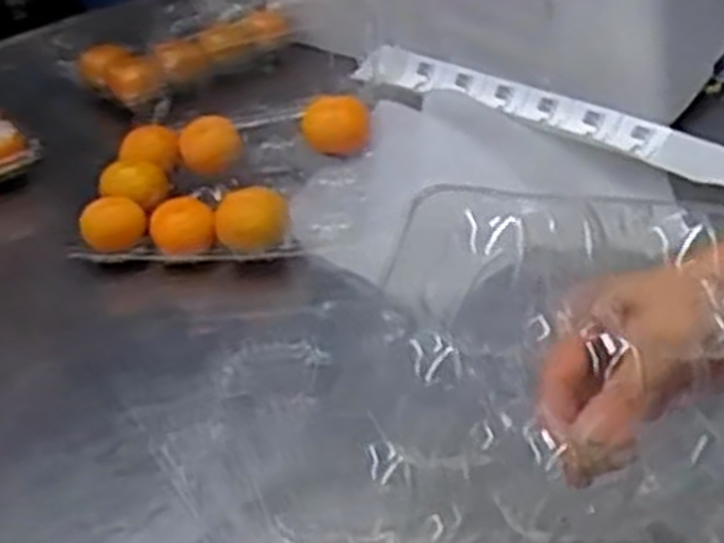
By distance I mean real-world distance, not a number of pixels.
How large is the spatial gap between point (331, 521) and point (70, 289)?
0.292 meters

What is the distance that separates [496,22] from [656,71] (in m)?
0.132

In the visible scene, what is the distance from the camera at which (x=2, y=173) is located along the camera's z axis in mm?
832

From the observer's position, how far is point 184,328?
66.6 cm

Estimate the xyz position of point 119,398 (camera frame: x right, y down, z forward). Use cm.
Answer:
(-14.8, 7.8, 62.0)

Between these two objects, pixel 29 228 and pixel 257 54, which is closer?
pixel 29 228

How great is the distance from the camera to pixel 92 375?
64.4 cm

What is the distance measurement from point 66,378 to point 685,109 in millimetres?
545

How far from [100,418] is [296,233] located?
7.58 inches

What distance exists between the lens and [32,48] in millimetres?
1049

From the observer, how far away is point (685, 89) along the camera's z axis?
0.849 meters

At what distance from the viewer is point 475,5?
825 millimetres

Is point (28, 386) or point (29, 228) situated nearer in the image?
point (28, 386)

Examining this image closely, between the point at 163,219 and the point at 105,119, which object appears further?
the point at 105,119

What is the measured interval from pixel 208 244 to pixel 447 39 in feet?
0.943

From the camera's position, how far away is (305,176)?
30.72 inches

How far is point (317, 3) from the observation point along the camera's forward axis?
919 millimetres

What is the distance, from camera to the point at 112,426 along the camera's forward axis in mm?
596

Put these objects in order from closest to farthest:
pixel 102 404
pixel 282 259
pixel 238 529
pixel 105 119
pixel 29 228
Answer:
1. pixel 238 529
2. pixel 102 404
3. pixel 282 259
4. pixel 29 228
5. pixel 105 119

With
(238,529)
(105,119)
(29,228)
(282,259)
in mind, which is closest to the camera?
(238,529)

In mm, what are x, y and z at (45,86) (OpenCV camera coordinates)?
(-320, -187, 1023)

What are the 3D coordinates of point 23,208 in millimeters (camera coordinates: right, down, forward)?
(-278, -52, 833)

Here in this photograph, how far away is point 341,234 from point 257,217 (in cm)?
6.2
